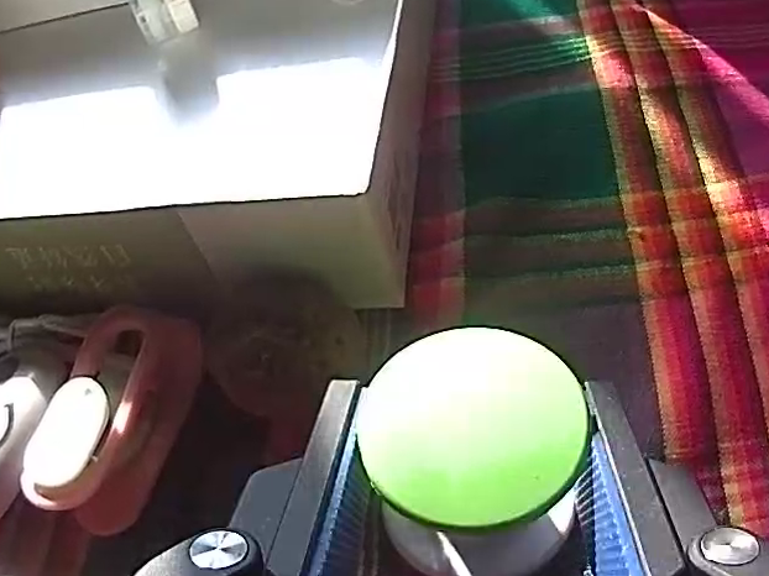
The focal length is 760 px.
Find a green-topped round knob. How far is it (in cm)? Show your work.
Position in the image: (472, 428)
Edge pixels: (368, 485), (591, 429)
Size in the image = √((591 - 368)² + (485 - 429)²) = 230 px
True size ≈ 3.2 cm
Distance = focal length × true size / size in the image = 760 × 3.2 / 230 = 10.6 cm
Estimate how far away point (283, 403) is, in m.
0.135
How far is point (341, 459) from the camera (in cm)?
9.9
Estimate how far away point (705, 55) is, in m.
0.202
